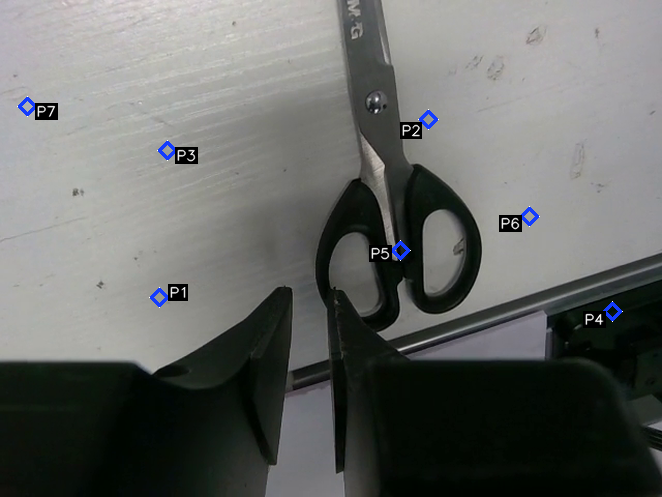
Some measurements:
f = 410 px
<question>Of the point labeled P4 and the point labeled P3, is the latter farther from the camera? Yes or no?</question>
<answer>No.</answer>
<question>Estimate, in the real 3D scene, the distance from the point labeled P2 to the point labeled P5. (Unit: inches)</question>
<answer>Roughly 1.9 in in a straight line.</answer>
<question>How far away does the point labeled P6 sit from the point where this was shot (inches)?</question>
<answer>Roughly 6.4 in from the viewpoint.</answer>
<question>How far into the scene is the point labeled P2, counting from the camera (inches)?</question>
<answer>Estimated at 5.4 in.</answer>
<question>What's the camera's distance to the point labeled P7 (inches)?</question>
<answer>That's 4.6 in.</answer>
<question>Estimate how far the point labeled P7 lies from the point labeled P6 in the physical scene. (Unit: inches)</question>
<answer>~7.0 in</answer>
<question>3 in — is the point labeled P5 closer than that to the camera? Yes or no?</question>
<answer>No.</answer>
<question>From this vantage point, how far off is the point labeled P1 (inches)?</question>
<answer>About 6.0 in.</answer>
